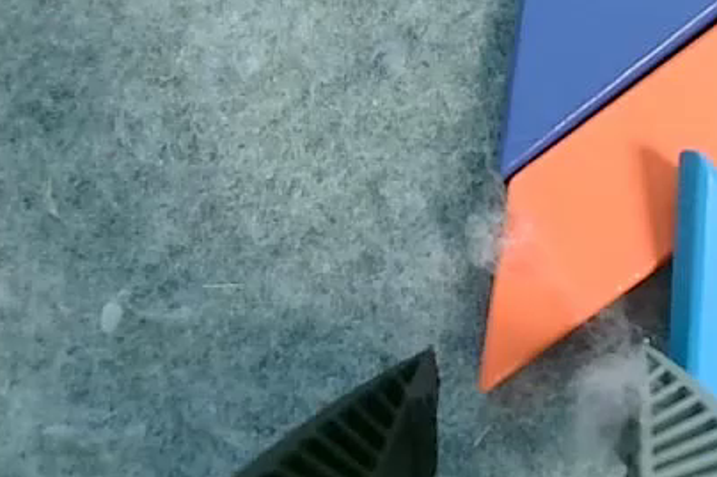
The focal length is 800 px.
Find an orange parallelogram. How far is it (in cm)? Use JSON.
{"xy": [590, 208], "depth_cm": 12.5}
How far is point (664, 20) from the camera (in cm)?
12.6
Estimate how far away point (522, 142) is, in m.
0.13
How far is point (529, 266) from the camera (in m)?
0.13
